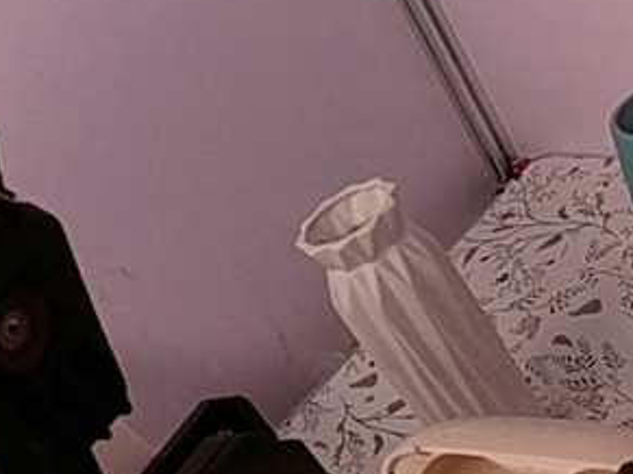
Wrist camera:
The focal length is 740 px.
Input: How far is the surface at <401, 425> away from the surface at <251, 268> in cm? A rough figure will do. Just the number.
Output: 23
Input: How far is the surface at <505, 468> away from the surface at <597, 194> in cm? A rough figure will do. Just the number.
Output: 68
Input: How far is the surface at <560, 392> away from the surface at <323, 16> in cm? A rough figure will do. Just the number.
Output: 46
